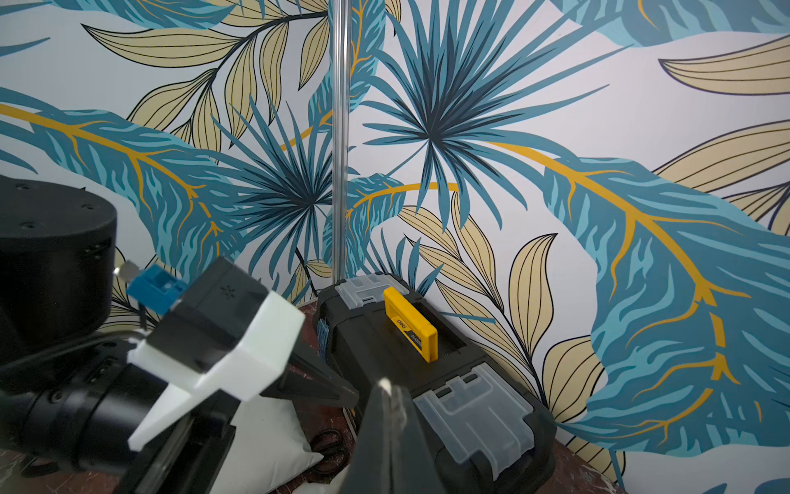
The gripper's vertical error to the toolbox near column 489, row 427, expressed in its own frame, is 22.9 centimeters down.
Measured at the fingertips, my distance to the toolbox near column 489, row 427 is 28.8 centimeters.
